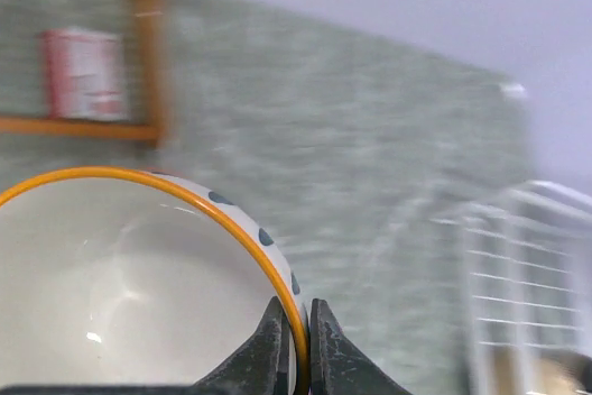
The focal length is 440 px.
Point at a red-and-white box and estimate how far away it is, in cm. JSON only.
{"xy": [85, 60], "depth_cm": 32.5}
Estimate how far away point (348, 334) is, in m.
0.439
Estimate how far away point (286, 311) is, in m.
0.118
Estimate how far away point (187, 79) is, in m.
0.399
